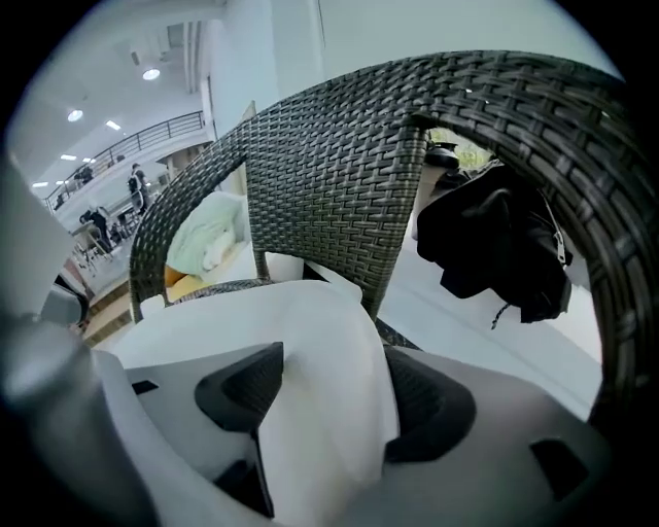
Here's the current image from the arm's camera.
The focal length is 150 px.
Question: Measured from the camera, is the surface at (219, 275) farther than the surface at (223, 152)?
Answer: yes

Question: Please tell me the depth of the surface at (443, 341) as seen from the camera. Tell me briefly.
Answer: Somewhere near 33.7 centimeters.

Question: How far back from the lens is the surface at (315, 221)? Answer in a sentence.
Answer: It's roughly 20.2 centimeters from the lens.

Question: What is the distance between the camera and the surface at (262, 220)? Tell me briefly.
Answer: Approximately 25.5 centimeters.

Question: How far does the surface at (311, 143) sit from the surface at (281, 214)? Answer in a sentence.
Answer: It comes to 11.3 centimeters.

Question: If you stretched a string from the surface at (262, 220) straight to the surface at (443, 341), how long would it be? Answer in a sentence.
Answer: I'd say 51.5 centimeters.

